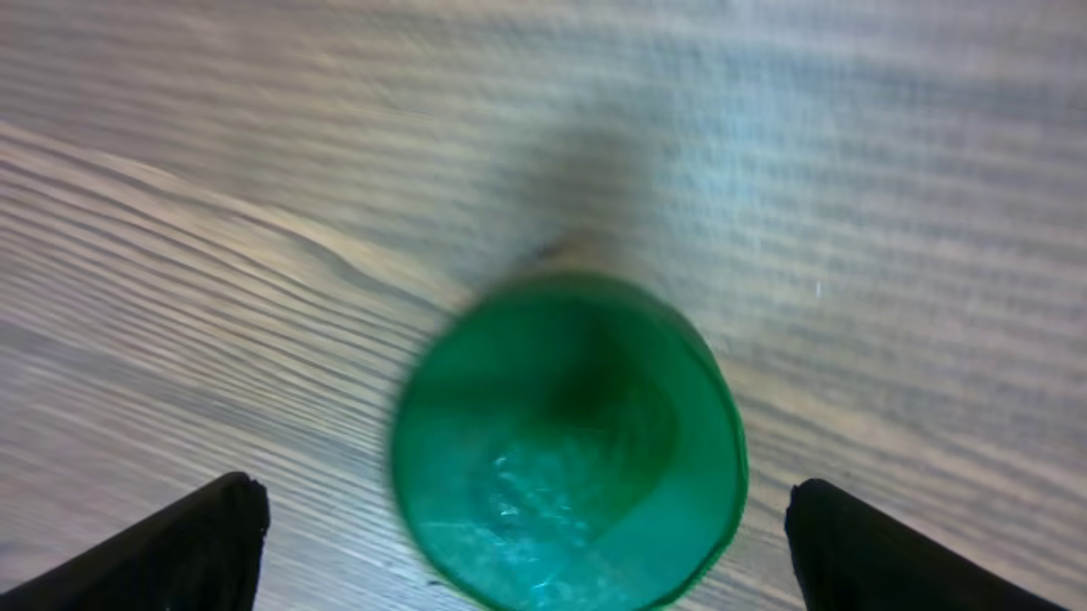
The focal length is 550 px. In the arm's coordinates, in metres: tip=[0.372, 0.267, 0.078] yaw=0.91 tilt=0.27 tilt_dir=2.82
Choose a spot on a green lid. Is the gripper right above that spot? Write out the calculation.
Green lid: pixel (571, 457)
Going straight down, the gripper lands at: (538, 497)
Error right in the picture: about 0.006 m
Error up in the picture: about 0.009 m
Picture right, in the arm's axes = (cos(yaw), sin(yaw)) = (cos(0.91), sin(0.91)) = (0.614, 0.790)
Picture up, in the arm's axes = (-sin(yaw), cos(yaw)) = (-0.790, 0.614)
Move = error right * picture right + error up * picture up = 0.006 * (0.614, 0.790) + 0.009 * (-0.790, 0.614) = (-0.003, 0.010) m
Target = tip + move = (0.372, 0.267) + (-0.003, 0.010) = (0.369, 0.277) m
Length of the move = sqrt((-0.003)^2 + 0.010^2) = 0.010 m
Lined up (within 0.02 m)? 0.010 < 0.02, so yes
